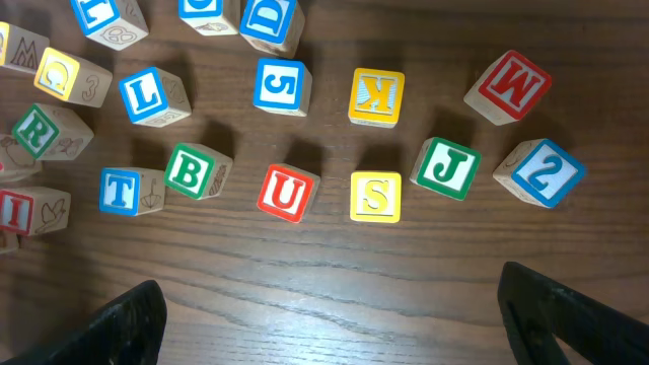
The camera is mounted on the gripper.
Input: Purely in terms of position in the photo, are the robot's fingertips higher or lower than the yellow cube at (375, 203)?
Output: lower
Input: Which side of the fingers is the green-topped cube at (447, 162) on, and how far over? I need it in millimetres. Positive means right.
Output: 73
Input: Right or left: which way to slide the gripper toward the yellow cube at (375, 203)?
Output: right
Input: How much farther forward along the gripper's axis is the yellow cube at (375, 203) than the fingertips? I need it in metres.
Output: 0.104
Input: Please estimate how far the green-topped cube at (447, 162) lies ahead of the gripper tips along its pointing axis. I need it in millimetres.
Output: 107
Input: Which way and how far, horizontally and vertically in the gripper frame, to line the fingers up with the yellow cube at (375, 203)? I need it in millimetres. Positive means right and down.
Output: [32, 24]
